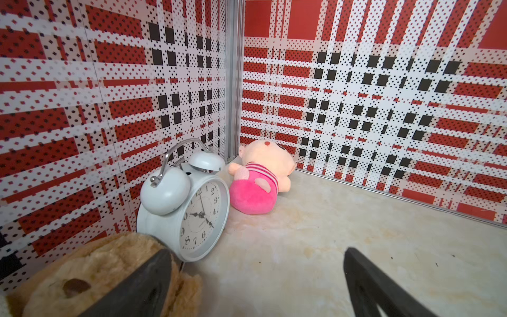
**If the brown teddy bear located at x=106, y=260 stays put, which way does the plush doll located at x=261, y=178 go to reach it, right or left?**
left

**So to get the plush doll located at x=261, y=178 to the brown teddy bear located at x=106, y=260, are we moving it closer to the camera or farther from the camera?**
closer

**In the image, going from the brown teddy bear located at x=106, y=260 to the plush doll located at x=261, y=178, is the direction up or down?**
up

